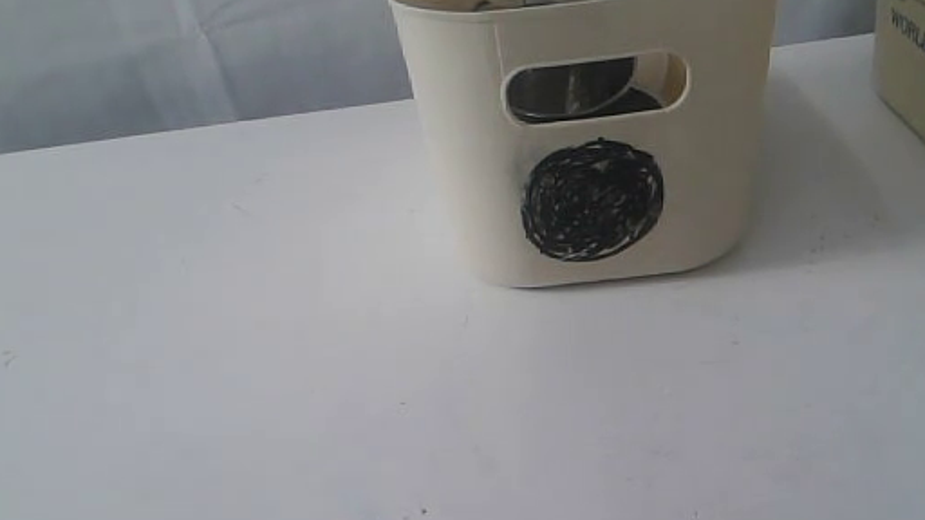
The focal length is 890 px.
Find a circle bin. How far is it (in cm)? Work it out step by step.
Pixel: (622, 190)
Edge pixels: (423, 128), (759, 128)
Size in the image = 759 − 423 = 336 px
Physical size ≈ 15.5 cm
Distance = focal length × physical size / size in the image = 890 × 15.5 / 336 = 41.1 cm
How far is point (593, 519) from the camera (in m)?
0.326
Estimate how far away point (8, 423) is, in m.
0.411
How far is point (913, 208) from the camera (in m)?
0.480
